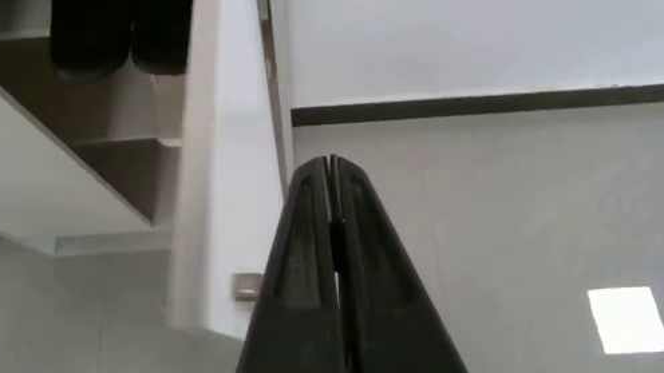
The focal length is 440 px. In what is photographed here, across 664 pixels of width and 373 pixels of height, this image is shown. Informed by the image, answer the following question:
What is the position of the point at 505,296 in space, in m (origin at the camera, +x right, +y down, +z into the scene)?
(0.379, 0.242, 0.993)

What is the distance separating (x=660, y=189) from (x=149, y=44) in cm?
117.8

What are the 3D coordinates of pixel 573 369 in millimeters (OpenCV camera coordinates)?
(506, 387, 954)

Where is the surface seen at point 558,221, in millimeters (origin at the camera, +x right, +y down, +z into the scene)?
(521, 81, 1055)

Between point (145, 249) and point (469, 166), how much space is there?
2.592 ft

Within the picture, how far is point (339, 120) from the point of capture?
110.0 cm

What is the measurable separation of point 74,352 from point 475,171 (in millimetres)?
1004

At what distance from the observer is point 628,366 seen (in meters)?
0.962

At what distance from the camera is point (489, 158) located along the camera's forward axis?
1.093 m

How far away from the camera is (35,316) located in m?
0.926

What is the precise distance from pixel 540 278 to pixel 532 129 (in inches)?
14.41

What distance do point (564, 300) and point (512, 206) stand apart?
0.231 metres

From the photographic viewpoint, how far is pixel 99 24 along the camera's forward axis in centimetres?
41.5

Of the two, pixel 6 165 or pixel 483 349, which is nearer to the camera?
pixel 6 165

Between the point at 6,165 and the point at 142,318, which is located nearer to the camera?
the point at 6,165

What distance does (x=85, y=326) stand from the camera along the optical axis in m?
0.924

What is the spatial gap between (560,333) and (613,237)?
26.3cm

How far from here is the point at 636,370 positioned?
960mm

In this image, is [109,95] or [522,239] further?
[522,239]

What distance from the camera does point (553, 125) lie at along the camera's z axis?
1.125 meters

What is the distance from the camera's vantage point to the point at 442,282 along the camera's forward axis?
0.990 m
